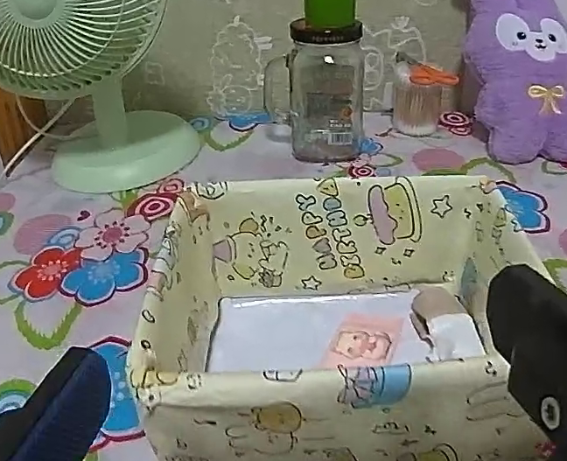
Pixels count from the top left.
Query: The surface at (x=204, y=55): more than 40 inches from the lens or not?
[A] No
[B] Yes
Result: A
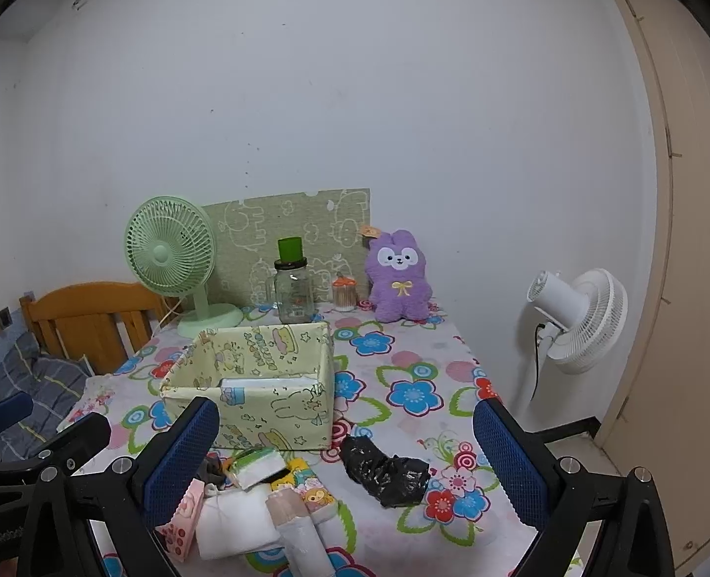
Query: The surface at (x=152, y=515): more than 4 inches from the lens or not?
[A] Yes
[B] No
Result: B
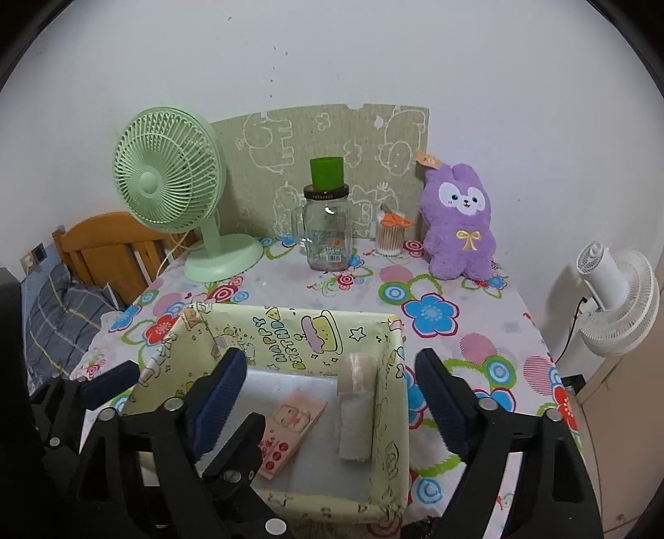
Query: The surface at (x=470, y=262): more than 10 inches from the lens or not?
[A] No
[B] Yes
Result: B
